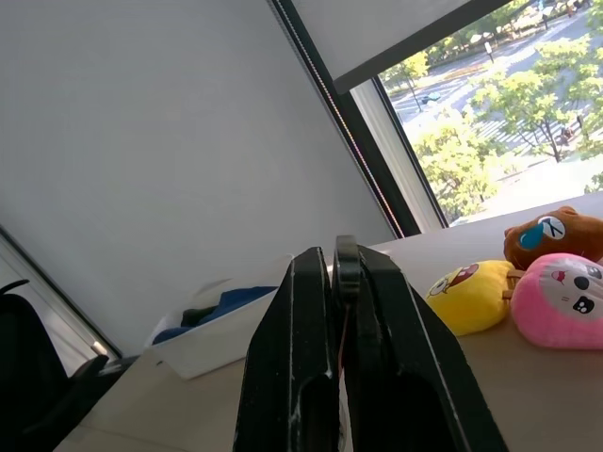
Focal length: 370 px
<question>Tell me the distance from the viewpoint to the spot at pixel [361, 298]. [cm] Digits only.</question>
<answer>7.3</answer>
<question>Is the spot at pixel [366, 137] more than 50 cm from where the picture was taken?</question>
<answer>yep</answer>
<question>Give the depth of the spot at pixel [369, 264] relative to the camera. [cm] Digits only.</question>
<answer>8.1</answer>
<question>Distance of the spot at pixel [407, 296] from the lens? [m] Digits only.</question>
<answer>0.071</answer>
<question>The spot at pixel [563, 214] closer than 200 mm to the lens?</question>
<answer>nope</answer>
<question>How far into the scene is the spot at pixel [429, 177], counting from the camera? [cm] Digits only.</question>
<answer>100.3</answer>
